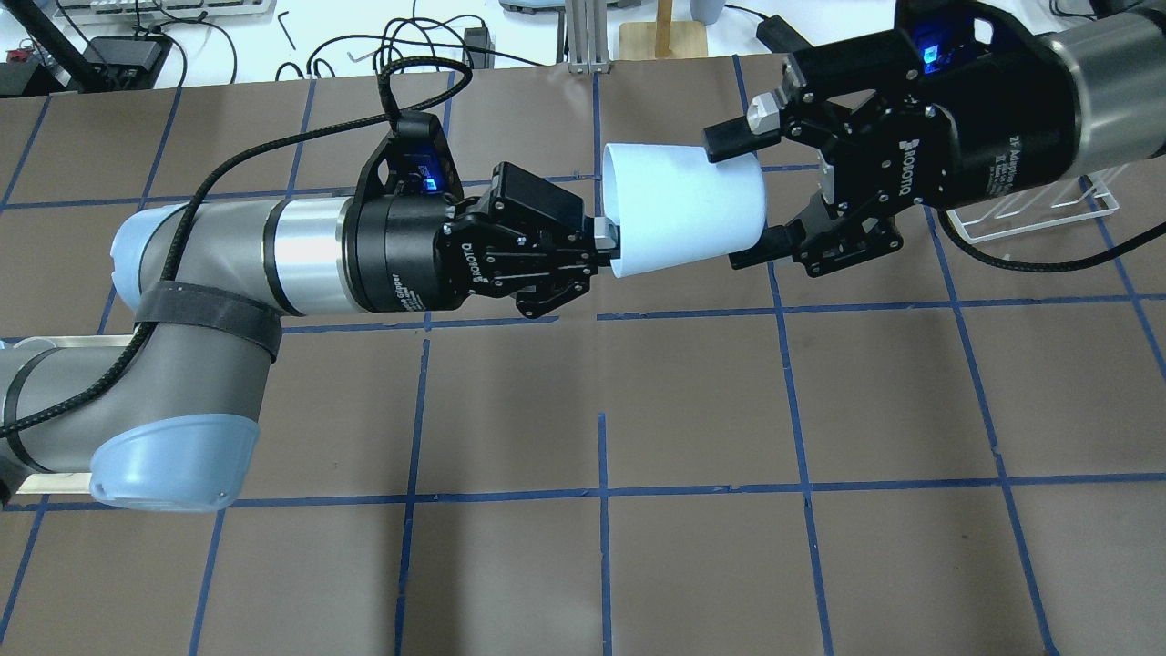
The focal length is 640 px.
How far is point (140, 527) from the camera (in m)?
0.799
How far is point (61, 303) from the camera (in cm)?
94.5
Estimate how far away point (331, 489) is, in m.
0.804
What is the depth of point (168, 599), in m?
0.764
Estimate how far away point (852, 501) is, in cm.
76.3
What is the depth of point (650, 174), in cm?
34.8
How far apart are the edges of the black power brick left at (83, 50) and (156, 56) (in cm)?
12.0
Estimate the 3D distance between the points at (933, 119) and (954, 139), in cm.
1.6
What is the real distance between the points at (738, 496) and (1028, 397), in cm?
39.2
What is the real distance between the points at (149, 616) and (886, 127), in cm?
91.0
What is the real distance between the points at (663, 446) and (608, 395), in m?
0.097
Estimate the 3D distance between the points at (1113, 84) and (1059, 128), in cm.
2.6
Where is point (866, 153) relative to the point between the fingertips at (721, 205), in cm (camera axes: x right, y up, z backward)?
6.6, 1.8, 4.6
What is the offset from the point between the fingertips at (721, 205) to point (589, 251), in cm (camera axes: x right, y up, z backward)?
-7.7, -2.5, -1.9
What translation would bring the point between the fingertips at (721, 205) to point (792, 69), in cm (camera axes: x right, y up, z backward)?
2.1, 5.3, 6.6
